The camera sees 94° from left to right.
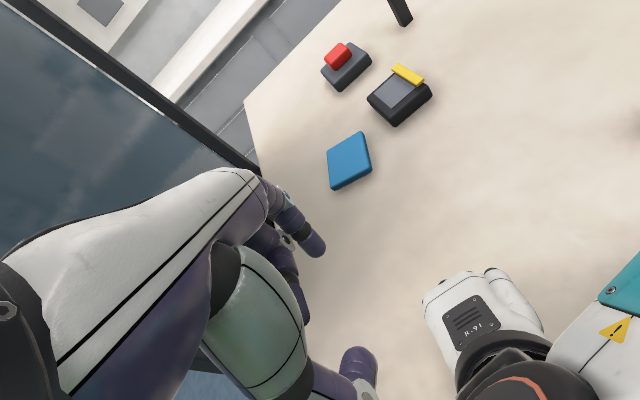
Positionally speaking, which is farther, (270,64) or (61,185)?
(270,64)

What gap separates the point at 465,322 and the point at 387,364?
0.194 meters

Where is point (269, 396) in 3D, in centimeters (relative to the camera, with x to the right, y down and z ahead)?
(-1.5, 5.8, 8.9)

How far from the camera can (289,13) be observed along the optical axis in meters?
1.578

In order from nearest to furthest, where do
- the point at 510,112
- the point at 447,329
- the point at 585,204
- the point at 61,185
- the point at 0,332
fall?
the point at 0,332 → the point at 447,329 → the point at 585,204 → the point at 61,185 → the point at 510,112

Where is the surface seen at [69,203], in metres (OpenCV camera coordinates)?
(-0.288, 0.004, 0.343)

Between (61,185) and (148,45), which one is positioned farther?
(148,45)

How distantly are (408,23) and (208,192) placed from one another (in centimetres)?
79.3

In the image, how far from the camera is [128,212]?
0.072m

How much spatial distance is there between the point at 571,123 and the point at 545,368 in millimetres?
386

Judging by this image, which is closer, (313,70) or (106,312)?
(106,312)

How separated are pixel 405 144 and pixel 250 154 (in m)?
1.635

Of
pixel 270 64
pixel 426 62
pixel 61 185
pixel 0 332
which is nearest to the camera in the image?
pixel 0 332

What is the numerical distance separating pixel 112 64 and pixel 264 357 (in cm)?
72.8

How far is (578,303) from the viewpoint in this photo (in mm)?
289

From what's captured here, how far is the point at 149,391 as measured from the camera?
5.5cm

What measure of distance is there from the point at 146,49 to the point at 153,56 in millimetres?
68

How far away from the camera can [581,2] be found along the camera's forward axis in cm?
45.2

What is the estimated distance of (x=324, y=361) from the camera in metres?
0.423

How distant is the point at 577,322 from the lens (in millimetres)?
122

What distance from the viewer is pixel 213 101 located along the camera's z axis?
1745mm

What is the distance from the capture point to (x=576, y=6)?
454mm

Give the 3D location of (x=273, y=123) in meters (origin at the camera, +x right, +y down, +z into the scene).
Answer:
(-0.142, -0.234, 0.911)
